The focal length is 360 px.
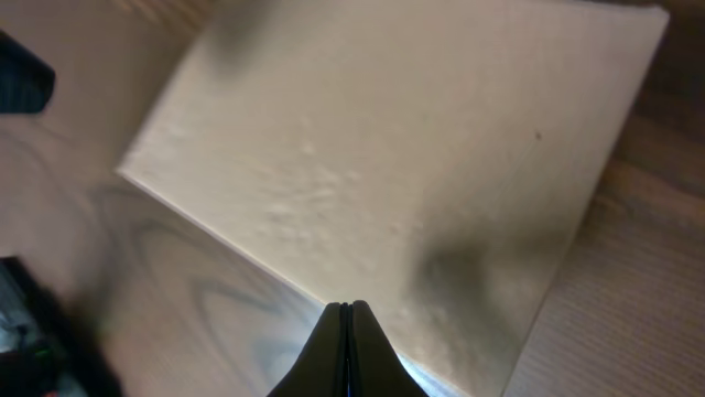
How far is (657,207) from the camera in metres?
0.19

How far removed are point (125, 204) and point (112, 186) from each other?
0.03m

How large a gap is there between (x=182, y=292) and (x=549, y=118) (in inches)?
13.74

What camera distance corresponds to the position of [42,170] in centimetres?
49.9

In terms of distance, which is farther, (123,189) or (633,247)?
(123,189)

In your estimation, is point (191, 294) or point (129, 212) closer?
point (191, 294)

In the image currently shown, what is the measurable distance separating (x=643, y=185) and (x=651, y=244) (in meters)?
0.03

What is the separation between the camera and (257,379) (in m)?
0.31

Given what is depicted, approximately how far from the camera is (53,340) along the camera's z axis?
0.42 meters

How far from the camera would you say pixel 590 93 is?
7.87 inches

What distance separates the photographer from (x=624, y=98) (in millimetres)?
197

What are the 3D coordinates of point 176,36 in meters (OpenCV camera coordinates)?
(-0.185, -0.171, 0.380)

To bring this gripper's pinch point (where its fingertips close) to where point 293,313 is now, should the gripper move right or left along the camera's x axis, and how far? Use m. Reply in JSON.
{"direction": "left", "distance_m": 0.045}

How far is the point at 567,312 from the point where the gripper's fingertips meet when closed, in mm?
172

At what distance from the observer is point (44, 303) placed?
1.514 ft

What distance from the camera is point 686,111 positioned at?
0.19 meters

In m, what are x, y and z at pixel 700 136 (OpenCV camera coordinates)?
(0.182, -0.031, 0.184)

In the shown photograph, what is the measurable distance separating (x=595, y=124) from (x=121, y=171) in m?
0.46

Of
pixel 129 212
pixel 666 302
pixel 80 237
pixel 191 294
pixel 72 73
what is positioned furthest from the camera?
pixel 72 73

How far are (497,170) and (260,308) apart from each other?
0.22 meters

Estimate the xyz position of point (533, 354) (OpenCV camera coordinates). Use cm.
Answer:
(11.0, 9.4, 21.2)

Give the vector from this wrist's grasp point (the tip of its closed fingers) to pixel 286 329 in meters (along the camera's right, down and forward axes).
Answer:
(-0.051, 0.074, 0.200)

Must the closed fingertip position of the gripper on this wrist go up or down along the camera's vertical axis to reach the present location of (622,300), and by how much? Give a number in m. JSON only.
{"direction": "down", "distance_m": 0.022}

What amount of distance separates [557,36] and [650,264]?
136mm

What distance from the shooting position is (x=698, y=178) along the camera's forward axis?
18.3 cm

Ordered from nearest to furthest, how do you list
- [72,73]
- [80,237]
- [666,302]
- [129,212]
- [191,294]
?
[666,302] → [191,294] → [129,212] → [80,237] → [72,73]

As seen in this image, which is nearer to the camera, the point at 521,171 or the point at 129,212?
the point at 521,171
